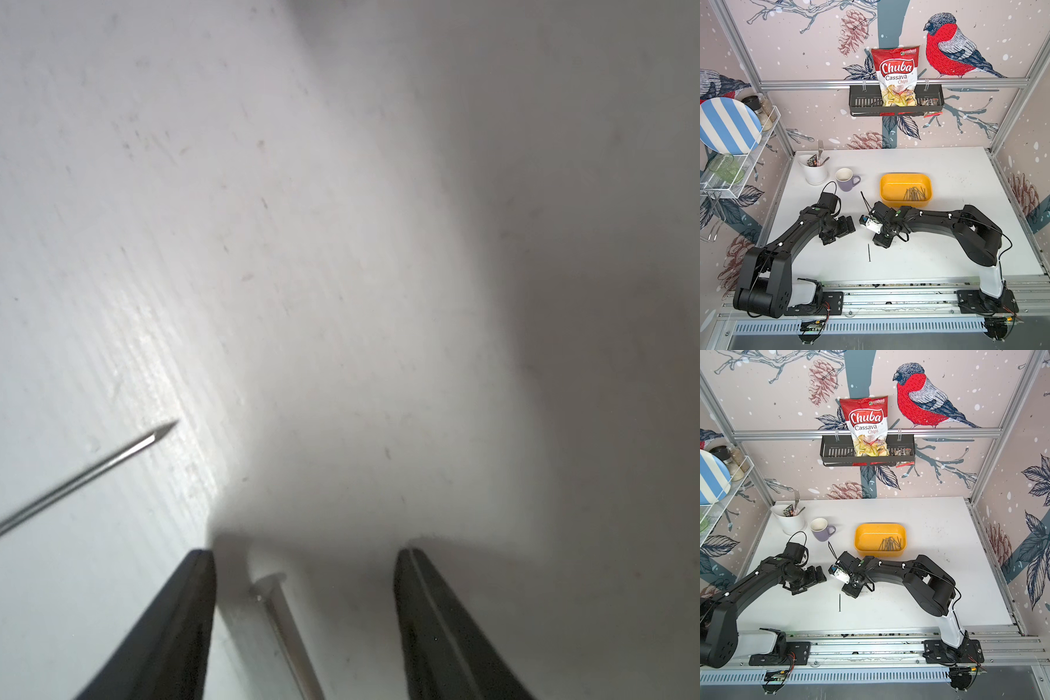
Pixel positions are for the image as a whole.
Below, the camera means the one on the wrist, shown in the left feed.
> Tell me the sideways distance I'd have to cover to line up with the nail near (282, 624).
Left: 5 millimeters.
